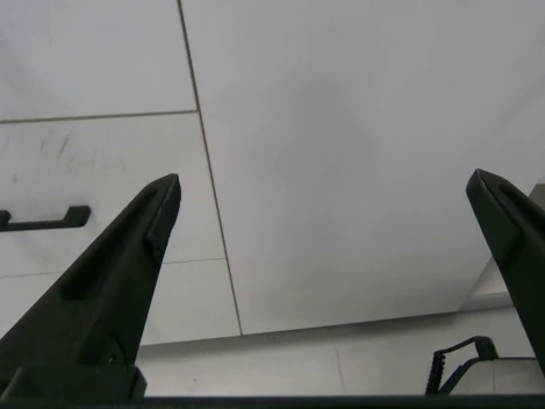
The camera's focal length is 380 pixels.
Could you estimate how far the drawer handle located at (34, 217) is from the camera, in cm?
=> 41.5
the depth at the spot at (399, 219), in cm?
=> 45.6
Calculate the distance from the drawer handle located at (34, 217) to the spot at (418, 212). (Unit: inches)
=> 16.7
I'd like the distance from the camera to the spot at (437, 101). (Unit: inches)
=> 13.6
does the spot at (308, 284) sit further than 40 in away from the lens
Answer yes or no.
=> no
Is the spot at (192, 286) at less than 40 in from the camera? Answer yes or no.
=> yes
